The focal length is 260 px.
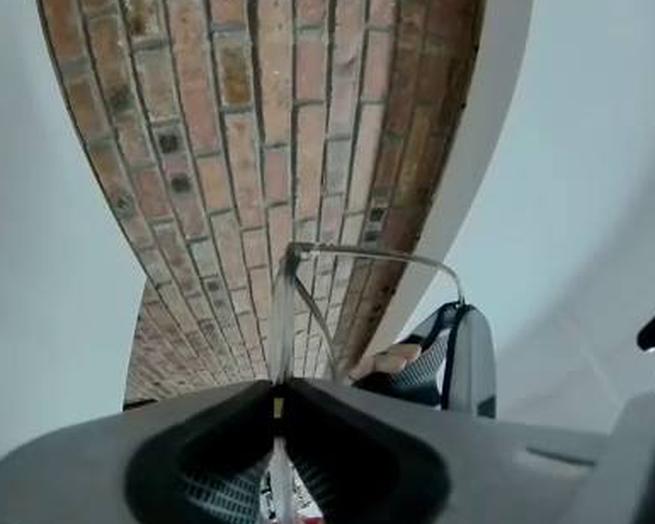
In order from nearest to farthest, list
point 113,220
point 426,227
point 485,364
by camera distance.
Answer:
point 485,364 → point 113,220 → point 426,227

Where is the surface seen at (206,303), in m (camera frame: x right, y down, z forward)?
(-0.321, 0.114, 0.632)

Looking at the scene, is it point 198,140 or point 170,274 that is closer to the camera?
point 198,140

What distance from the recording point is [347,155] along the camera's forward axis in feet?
1.561

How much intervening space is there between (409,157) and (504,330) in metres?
0.902

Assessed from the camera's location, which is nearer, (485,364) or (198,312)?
(485,364)

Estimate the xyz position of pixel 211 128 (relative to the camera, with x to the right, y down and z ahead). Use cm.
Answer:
(-17.6, -21.4, 35.0)

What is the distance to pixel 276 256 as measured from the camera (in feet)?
1.970

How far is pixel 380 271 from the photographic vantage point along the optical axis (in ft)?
2.628

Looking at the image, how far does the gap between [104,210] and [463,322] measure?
536mm

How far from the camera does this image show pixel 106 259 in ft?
1.166

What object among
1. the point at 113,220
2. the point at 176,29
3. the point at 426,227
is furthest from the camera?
the point at 426,227

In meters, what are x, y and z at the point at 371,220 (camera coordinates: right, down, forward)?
(0.108, -0.101, 0.625)

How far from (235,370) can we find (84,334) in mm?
765

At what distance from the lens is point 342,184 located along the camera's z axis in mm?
521

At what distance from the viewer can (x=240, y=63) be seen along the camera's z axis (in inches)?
11.86

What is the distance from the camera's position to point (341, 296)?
833mm

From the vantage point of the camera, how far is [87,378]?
0.282 m

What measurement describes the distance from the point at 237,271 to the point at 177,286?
6.12 inches

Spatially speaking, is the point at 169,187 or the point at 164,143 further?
the point at 169,187

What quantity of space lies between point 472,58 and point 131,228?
2.437 ft

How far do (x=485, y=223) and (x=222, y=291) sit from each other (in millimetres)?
636

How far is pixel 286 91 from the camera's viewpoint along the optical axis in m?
0.354
